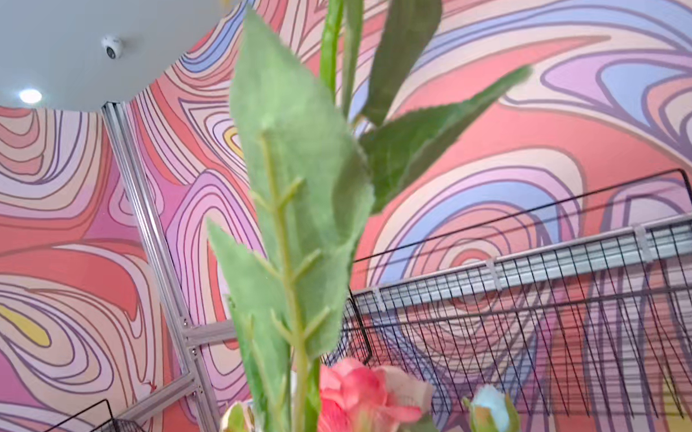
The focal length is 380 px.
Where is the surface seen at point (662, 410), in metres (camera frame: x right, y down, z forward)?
(0.337, 0.198, 0.443)

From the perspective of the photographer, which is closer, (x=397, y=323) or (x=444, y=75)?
(x=444, y=75)

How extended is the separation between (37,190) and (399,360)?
2.241 ft

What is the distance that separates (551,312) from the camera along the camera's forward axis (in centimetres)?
48.2

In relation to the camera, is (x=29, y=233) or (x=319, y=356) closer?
(x=319, y=356)

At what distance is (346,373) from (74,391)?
590mm

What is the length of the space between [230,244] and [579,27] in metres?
0.491

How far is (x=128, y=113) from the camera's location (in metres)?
0.789

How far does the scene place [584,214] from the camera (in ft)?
1.512

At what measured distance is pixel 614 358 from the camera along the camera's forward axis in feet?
1.505

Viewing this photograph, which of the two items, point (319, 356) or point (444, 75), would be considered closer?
point (319, 356)

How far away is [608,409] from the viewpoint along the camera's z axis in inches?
18.31

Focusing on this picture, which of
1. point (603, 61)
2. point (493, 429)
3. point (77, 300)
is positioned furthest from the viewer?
point (77, 300)

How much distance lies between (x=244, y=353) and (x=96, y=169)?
81.1 centimetres

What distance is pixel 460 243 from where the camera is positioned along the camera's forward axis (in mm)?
523

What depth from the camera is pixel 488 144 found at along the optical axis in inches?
19.67

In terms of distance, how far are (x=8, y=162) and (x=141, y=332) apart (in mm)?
370

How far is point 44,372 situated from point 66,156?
0.376 metres

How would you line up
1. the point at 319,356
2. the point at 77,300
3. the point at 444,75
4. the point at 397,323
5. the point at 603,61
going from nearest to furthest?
the point at 319,356, the point at 603,61, the point at 444,75, the point at 397,323, the point at 77,300

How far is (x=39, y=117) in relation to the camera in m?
0.659

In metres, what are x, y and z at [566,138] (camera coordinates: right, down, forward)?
(0.239, -0.078, 0.463)

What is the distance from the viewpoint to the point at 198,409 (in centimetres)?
75.1

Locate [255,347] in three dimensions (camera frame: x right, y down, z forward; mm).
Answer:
(-21, 29, 83)
